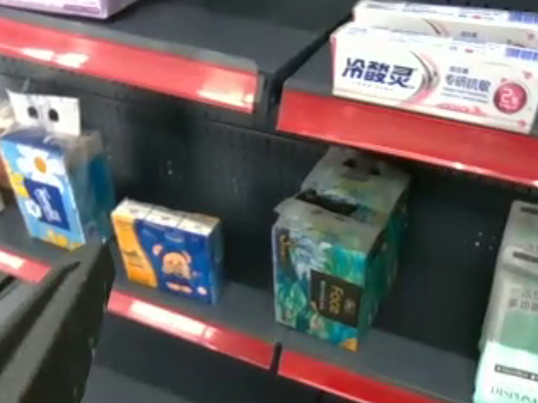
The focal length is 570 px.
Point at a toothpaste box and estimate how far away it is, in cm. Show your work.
Location: (468, 81)
Opposite edges: (435, 115), (446, 38)
Size in pixels = √((446 - 435)² + (115 - 38)²) = 78 px
True size ≈ 6.5 cm
Depth = focal length · true size / size in pixels = 570 · 6.5 / 78 = 47.5 cm
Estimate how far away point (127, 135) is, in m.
0.999
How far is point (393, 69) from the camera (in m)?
0.503
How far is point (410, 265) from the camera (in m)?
0.903
